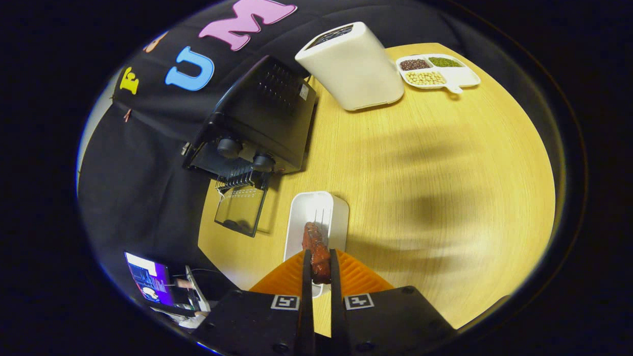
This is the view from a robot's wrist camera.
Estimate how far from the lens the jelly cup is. No jelly cup in view, so I can't say.
Can you see the toaster oven? (yes/no) yes
Find the depth of the spot at pixel (386,297). The image puts the spot at pixel (386,297) at a depth of 5.7 cm.
Do you see a wooden table anywhere? (yes/no) yes
Give the pixel coordinates of a white rectangular dish. (318,210)
